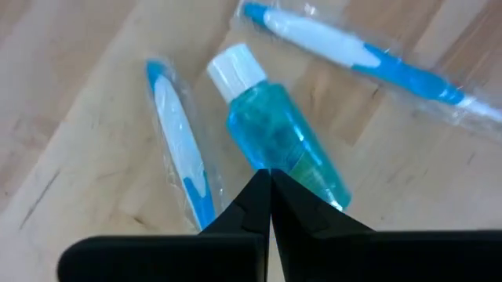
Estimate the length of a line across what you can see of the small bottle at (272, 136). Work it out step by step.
Real size ≈ 3.1 cm
Edges: (245, 155), (303, 117)
Apparent size = √((303 − 245)² + (155 − 117)²) = 69 px
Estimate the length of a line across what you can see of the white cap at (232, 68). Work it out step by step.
Real size ≈ 2.0 cm
Edges: (222, 51), (246, 89)
Apparent size = √((246 − 222)² + (89 − 51)²) = 45 px
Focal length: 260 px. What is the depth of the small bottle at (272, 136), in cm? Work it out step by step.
Distance = focal length × real size ÷ apparent size = 260 × 3.1 ÷ 69 = 11.7 cm
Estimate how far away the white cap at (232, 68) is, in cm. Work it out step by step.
Distance = focal length × real size ÷ apparent size = 260 × 2.0 ÷ 45 = 11.6 cm
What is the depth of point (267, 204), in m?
0.073
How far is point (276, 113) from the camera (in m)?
0.112
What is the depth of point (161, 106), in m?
0.114
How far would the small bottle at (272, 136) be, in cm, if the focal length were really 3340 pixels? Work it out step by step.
Distance = focal length × real size ÷ apparent size = 3340 × 3.1 ÷ 69 = 150.1 cm
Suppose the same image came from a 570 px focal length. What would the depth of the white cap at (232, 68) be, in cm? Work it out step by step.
Distance = focal length × real size ÷ apparent size = 570 × 2.0 ÷ 45 = 25.3 cm
